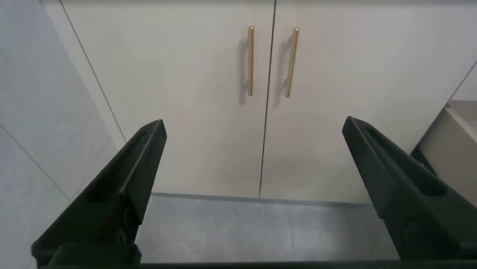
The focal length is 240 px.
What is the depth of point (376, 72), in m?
0.49
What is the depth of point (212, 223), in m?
0.89
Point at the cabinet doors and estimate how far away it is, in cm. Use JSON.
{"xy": [336, 112], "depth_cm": 56.6}
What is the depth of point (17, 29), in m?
0.42
